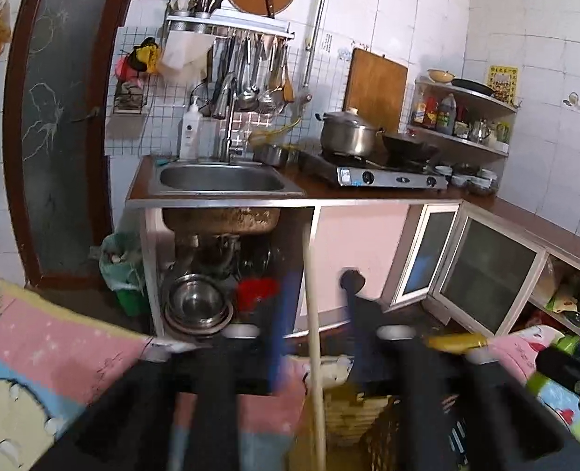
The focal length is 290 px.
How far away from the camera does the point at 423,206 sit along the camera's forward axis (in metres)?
1.224

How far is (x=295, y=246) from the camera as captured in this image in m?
1.114

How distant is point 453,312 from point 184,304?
138.5 centimetres

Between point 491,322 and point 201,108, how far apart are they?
1.781 m

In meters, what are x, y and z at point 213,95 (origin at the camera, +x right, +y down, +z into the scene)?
(-0.345, -0.598, 1.122)

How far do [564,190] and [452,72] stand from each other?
1193mm

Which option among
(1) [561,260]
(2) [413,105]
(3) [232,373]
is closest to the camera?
(3) [232,373]

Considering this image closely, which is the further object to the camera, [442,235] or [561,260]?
[442,235]

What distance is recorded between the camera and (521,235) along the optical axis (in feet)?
3.390

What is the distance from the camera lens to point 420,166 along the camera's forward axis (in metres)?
1.328

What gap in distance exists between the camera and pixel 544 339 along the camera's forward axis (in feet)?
1.121

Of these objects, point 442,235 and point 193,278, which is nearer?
point 193,278

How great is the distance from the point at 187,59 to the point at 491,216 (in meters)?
1.553

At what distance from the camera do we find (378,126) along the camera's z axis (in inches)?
61.20

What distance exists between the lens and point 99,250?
3.440ft

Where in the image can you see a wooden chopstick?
(316, 344)

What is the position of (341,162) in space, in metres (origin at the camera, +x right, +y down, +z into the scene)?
(0.206, -0.293, 1.125)

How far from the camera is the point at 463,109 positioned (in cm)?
151.2
